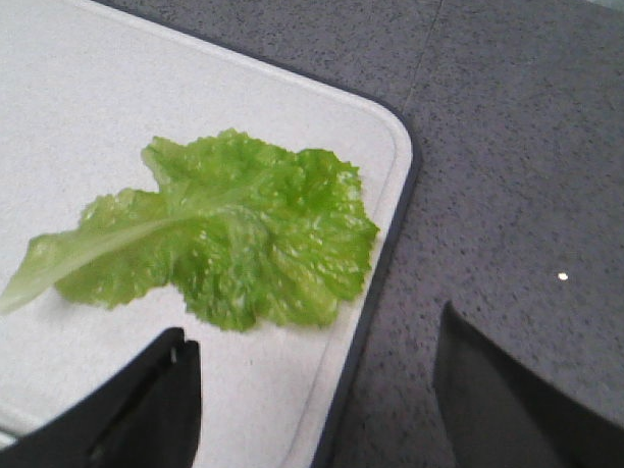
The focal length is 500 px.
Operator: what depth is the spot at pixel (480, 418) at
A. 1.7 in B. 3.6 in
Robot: B. 3.6 in
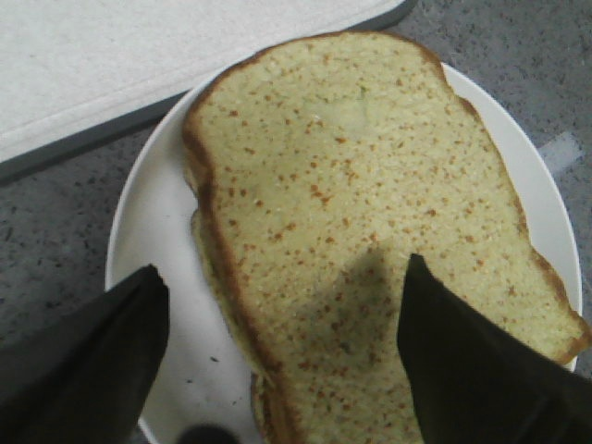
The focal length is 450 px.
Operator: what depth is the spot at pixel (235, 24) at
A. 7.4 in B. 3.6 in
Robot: A. 7.4 in
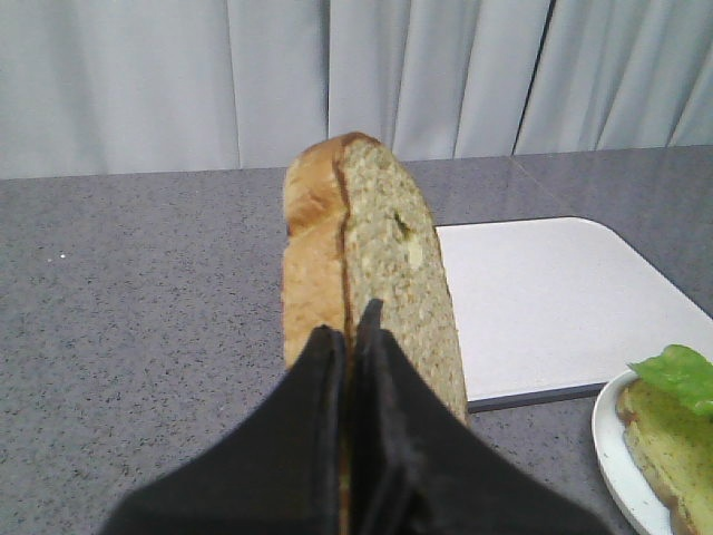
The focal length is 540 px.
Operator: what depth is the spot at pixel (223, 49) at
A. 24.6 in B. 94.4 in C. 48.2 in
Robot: A. 24.6 in
